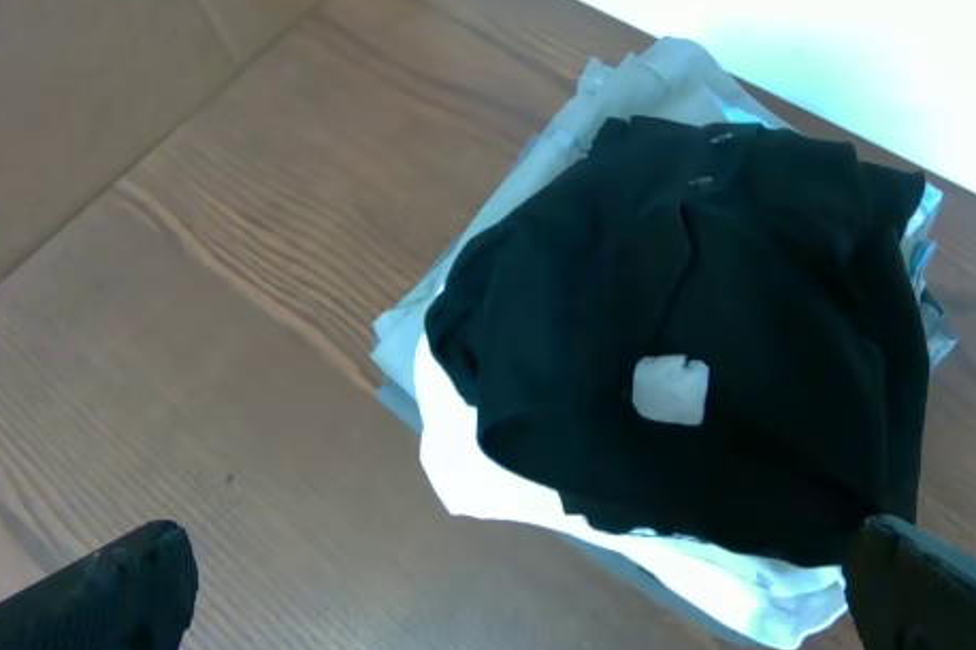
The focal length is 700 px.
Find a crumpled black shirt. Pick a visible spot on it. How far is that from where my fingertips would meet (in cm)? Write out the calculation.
Where the fingertips would meet: pixel (515, 554), depth ~ 9.5 cm
Crumpled black shirt: pixel (753, 265), depth ~ 28.3 cm
Ahead = object depth - fingertip depth = 28.3 - 9.5 = 18.8 cm
Right of the fingertips ~ 9.5 cm
Down from the fingertips ~ -5.2 cm
Straight-line distance = sqrt(ahead**2 + right**2 + down**2) = sqrt(18.8**2 + 9.5**2 + (-5.2)**2) = 21.7 cm
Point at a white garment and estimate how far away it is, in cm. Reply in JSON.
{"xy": [710, 563], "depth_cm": 29.7}
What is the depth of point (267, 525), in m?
0.404
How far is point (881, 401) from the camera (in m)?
0.276
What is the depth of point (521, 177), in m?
0.418
